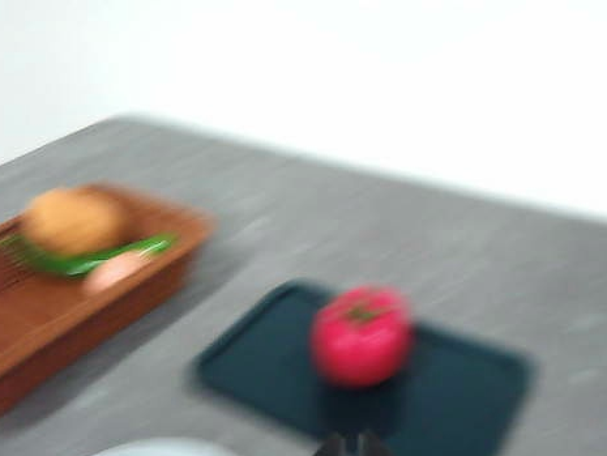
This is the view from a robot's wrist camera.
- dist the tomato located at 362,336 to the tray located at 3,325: 13.8 inches.
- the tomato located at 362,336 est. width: 3.3 inches.
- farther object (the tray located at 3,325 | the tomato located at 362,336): The tray.
